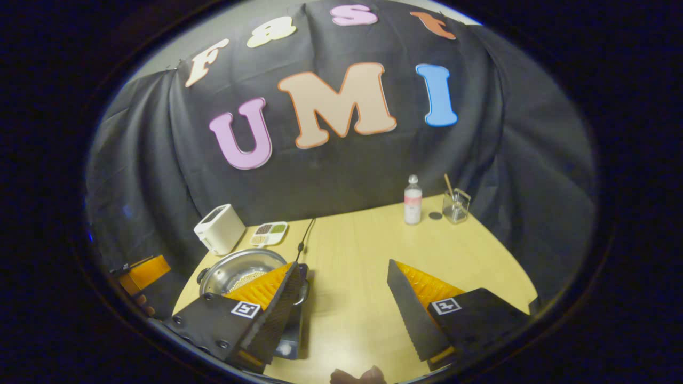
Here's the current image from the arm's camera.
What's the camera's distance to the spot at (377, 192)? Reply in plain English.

Maybe 65.2 centimeters.

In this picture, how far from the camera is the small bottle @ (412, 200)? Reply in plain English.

Depth: 52.0 centimeters.

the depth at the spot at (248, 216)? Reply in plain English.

69.7 centimeters from the camera.

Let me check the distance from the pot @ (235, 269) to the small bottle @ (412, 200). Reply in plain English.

It's about 60.2 centimeters.

